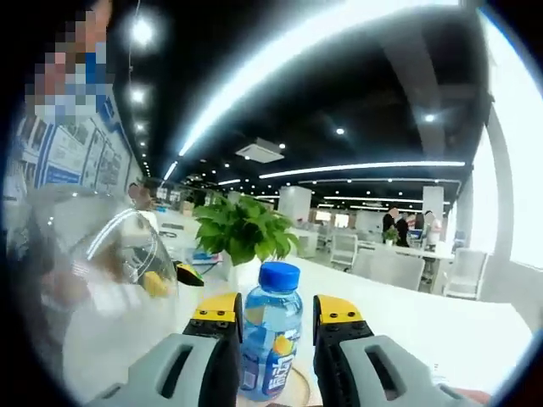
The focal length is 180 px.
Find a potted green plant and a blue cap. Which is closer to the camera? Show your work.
Potted green plant: pixel (249, 233), depth ≈ 54.2 cm
Blue cap: pixel (277, 275), depth ≈ 15.7 cm
Depths: 15.7 < 54.2
Answer: blue cap
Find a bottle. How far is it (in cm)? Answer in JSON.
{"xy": [272, 314], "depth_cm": 14.8}
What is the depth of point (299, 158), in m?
4.177
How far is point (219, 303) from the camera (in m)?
0.079
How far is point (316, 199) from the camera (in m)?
5.490
